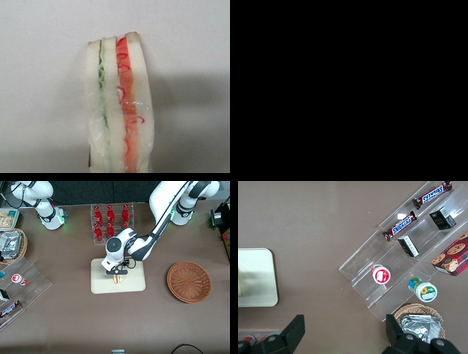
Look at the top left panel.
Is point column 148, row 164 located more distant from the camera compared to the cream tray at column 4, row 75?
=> no
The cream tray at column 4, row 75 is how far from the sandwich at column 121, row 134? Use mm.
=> 139
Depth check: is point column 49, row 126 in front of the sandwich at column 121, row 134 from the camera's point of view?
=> no
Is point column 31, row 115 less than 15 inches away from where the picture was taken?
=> yes
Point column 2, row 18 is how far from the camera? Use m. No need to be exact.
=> 0.24
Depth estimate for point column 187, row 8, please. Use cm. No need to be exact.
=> 23
